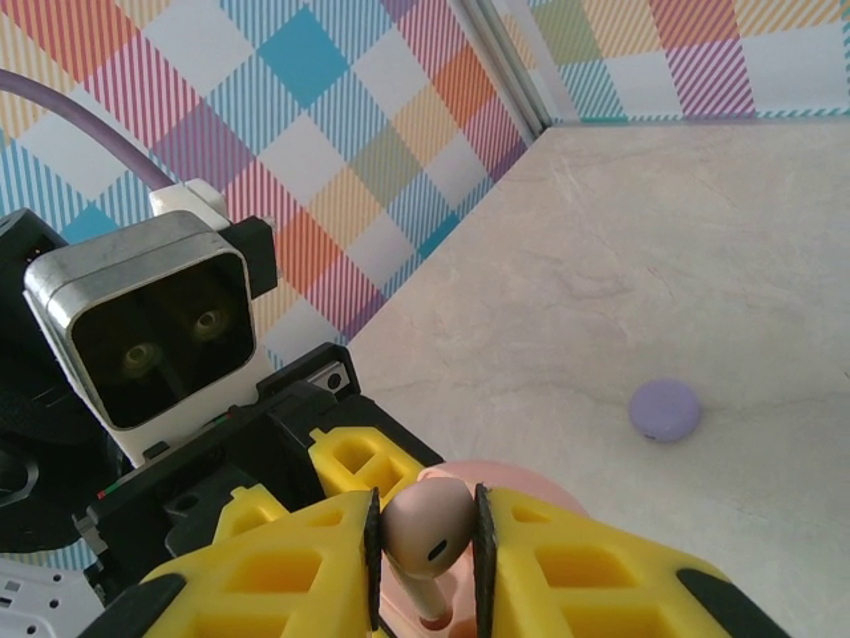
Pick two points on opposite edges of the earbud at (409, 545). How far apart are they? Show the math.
Physical size ~ 1.3 cm
Edge pixels: (383, 538), (459, 558)
Size in pixels = sqrt((459 - 383)**2 + (558 - 538)**2) = 79 px
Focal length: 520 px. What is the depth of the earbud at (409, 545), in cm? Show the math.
Depth = focal length * physical size / size in pixels = 520 * 1.3 / 79 = 8.6 cm
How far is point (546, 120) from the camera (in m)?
0.838
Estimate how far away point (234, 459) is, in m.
0.153
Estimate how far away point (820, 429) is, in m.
0.334
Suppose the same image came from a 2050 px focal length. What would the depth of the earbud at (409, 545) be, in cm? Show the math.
Depth = focal length * physical size / size in pixels = 2050 * 1.3 / 79 = 33.7 cm
